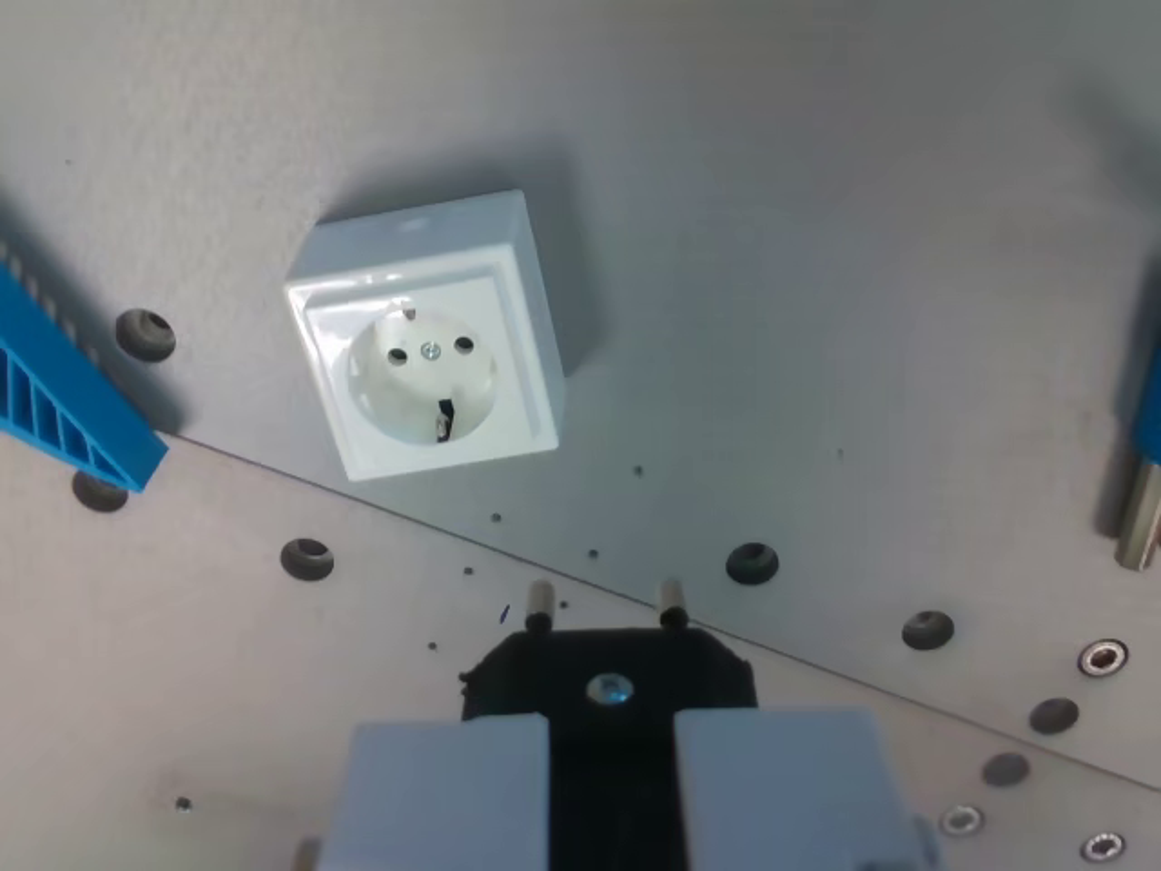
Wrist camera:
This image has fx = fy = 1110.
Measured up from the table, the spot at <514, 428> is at 5.1 cm.
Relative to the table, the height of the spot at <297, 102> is 0.0 cm.
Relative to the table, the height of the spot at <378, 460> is 4.9 cm.
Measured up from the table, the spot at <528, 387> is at 4.9 cm.
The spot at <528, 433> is 5.0 cm above the table.
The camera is 31.4 cm above the table.
